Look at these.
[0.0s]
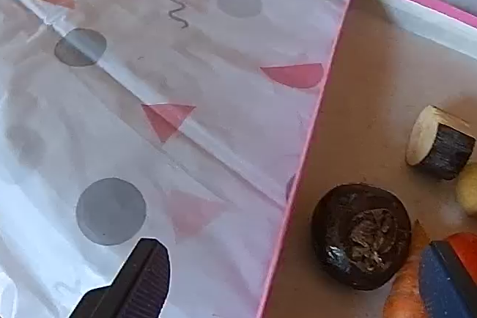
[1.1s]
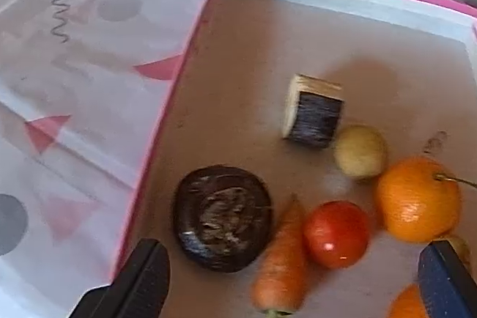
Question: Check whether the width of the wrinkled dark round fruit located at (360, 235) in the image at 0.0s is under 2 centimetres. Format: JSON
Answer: {"estimate": false}

